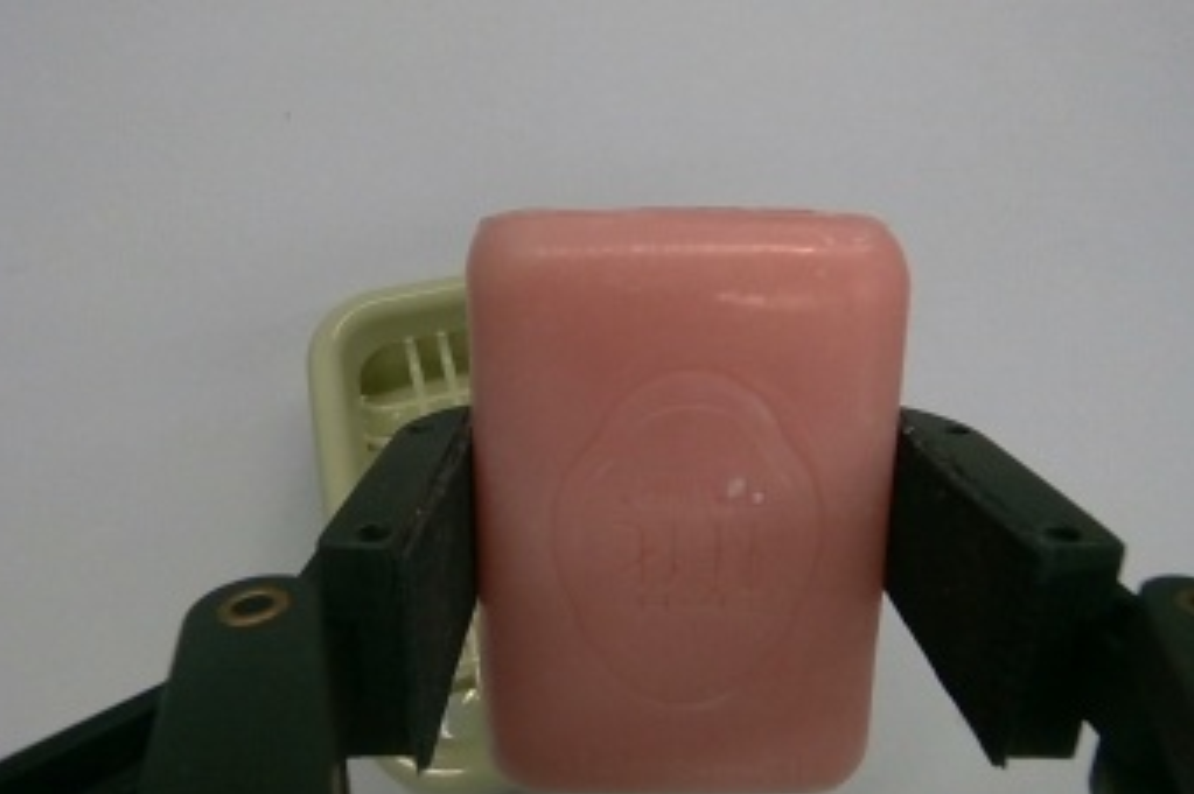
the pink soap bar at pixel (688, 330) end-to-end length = 6.9 centimetres
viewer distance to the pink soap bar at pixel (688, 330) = 8.2 centimetres
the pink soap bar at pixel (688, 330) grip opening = 4.7 centimetres
